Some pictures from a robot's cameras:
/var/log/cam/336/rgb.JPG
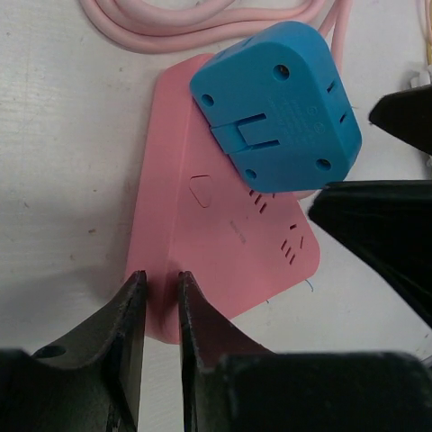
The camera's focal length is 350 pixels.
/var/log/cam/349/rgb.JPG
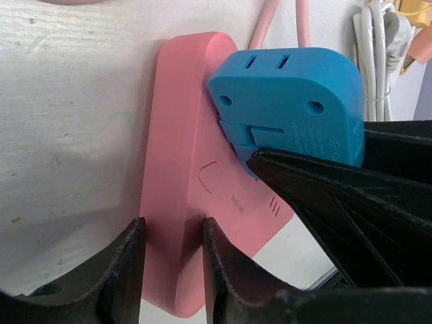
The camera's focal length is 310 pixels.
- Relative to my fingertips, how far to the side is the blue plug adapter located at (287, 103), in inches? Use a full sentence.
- The lateral move that lines the hand up with the blue plug adapter located at (287, 103) is 1.6 in right.
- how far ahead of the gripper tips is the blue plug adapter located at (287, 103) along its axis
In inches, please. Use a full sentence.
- Along where the gripper points, the separation between its tips and the blue plug adapter located at (287, 103) is 0.3 in.
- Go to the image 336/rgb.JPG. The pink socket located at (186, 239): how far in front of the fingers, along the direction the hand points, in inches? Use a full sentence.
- Measured along the approach axis, the fingertips are short of the pink socket located at (186, 239) by 0.5 in.
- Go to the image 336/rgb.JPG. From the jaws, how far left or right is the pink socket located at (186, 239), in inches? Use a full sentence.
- To line the gripper up with the pink socket located at (186, 239), it needs to move 0.4 in right.
